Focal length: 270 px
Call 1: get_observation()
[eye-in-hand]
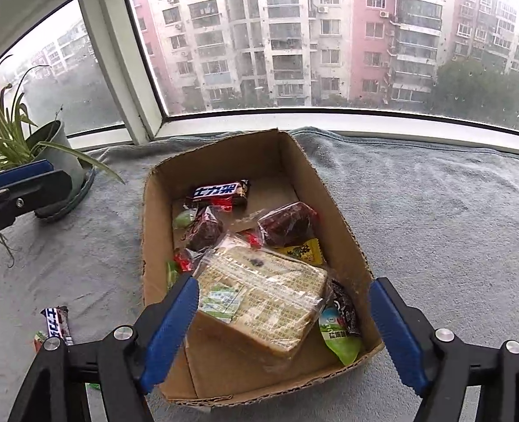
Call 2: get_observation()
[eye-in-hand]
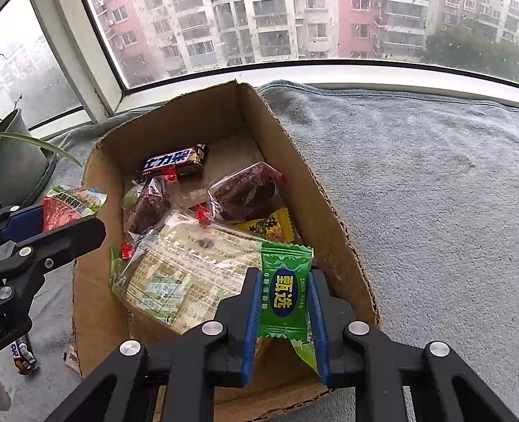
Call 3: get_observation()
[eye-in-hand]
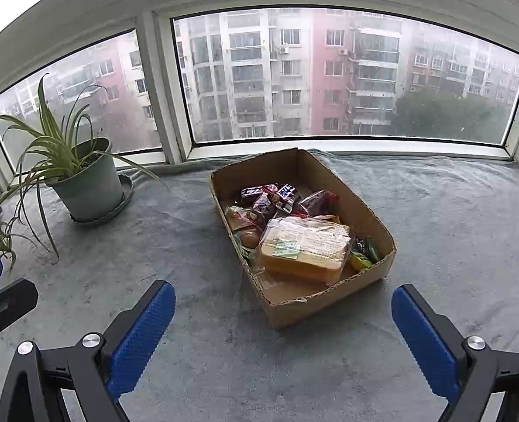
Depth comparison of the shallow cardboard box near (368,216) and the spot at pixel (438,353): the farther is the shallow cardboard box near (368,216).
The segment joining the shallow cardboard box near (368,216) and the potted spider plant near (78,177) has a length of 44.2 cm.
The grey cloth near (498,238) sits 32.5 cm from the camera.
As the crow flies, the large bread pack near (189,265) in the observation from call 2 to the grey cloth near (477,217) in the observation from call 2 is 23.8 cm.
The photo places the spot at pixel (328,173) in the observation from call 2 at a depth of 23.5 cm.
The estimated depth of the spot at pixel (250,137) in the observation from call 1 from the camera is 30.5 cm.
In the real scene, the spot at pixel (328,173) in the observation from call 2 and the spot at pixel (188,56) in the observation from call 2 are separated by 26.0 cm, point to point.
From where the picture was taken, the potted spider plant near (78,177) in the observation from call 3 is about 36.6 cm away.
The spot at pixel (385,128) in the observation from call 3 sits 52.5 cm from the camera.
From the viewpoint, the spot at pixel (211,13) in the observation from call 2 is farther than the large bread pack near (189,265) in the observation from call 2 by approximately 10.9 cm.
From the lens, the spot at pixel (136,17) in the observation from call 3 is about 33.9 cm away.
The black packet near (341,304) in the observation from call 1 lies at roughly 19.8 cm from the camera.
